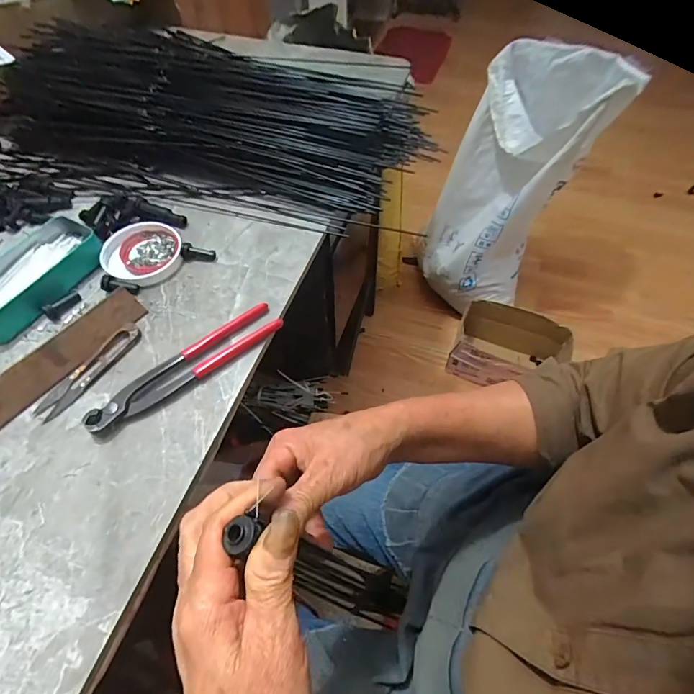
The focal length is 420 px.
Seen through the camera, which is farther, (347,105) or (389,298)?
(389,298)

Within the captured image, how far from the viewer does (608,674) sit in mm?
198

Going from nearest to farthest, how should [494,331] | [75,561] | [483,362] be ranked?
[75,561], [483,362], [494,331]

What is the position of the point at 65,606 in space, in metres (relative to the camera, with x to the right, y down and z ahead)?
(-0.208, 0.192, 0.308)

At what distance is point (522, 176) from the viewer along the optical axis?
110.8cm

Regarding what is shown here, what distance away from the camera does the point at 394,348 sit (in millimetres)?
1397

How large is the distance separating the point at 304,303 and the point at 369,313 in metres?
0.601

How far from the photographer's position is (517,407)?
13.67 inches

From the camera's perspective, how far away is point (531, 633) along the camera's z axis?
0.832 ft

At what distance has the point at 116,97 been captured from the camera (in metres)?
0.572

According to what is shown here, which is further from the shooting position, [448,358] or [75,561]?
[448,358]

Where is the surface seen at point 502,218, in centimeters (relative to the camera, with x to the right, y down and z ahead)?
(41.6, -34.5, 111.9)

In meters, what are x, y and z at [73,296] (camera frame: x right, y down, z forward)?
(-0.307, -0.056, 0.466)

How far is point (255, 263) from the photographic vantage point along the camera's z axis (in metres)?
0.494

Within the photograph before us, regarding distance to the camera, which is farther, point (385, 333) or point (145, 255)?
point (385, 333)

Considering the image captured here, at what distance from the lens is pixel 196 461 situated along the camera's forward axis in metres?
0.365

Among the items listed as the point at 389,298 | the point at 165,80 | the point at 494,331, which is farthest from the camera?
the point at 389,298

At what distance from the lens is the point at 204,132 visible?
57.0cm

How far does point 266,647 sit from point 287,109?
597 mm

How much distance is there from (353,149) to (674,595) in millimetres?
541

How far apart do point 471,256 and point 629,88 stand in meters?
0.513

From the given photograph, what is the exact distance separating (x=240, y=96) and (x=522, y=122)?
2.783 ft
